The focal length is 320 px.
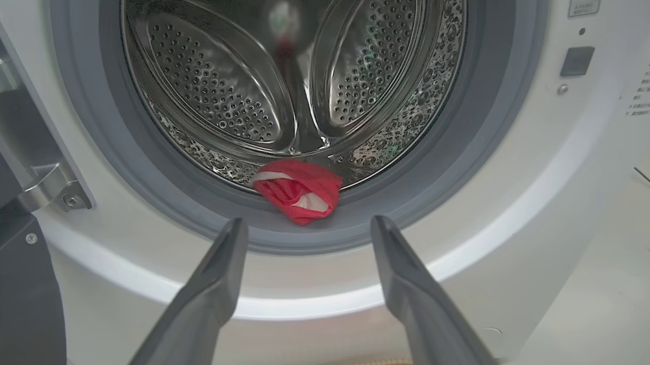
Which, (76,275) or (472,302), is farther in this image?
(472,302)

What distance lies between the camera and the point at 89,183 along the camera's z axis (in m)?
0.218

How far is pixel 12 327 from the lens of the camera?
0.150m

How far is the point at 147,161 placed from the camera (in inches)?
8.63

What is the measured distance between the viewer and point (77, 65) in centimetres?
17.3

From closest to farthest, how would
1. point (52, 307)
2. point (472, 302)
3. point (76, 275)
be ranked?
point (52, 307)
point (76, 275)
point (472, 302)

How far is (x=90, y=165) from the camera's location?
211 mm

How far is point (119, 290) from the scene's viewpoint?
27.1 centimetres

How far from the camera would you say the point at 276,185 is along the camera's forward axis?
0.294 m

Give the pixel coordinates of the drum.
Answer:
[213, 72]

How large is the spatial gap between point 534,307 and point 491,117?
0.269m

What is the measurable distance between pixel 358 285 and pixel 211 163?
19.0 cm

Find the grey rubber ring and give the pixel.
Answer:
(495, 135)

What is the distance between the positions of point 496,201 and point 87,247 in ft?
1.132

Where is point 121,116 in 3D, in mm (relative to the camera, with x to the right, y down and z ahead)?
(-133, -44, 197)

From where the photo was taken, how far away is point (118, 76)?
18.8 centimetres

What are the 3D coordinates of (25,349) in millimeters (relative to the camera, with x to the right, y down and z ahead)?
(-170, 95, 158)

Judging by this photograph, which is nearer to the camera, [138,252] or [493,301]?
[138,252]

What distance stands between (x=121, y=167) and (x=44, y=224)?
78 millimetres
